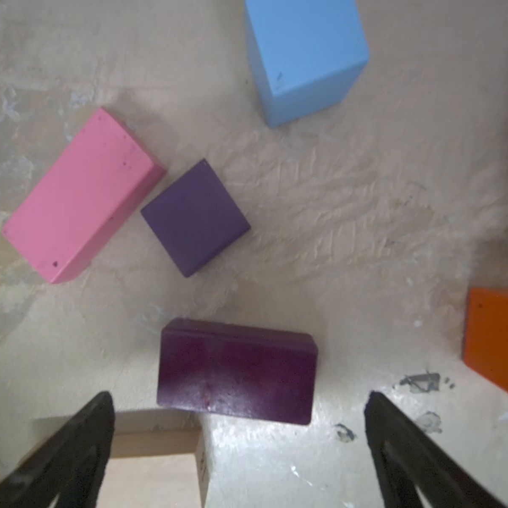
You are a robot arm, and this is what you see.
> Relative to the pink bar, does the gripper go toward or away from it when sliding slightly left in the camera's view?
toward
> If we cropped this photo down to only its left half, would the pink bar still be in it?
yes
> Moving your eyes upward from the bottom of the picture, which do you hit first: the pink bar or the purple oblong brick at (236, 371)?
the purple oblong brick
